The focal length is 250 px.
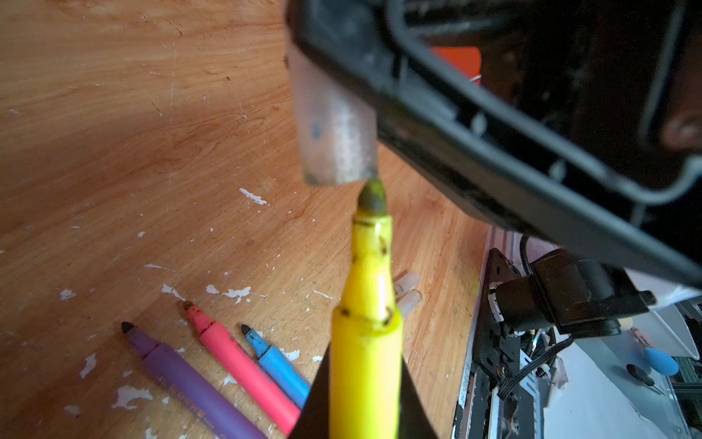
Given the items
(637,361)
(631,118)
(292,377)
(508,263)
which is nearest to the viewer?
(631,118)

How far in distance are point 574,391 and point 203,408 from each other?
489mm

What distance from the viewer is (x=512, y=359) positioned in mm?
318

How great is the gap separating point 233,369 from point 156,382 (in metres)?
0.04

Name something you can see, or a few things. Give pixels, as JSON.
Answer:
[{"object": "yellow pen", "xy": [366, 342]}, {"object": "clear pen cap", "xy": [333, 125]}]

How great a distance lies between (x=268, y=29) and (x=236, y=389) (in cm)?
45.7

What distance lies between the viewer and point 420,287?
31.0 centimetres

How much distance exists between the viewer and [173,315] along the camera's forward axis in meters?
0.18

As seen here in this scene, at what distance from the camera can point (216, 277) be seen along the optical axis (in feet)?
0.66

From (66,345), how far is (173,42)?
0.985 feet

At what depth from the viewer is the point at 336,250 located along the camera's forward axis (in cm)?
27.2

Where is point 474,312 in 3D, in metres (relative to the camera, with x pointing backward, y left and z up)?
(-0.339, -0.161, -0.130)

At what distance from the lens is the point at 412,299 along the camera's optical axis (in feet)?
0.92

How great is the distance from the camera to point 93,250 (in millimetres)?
172

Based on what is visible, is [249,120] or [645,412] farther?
[645,412]

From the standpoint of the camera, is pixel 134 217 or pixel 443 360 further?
pixel 443 360

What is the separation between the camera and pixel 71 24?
0.779ft

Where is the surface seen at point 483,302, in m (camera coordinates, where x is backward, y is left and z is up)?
(-0.352, -0.180, -0.122)
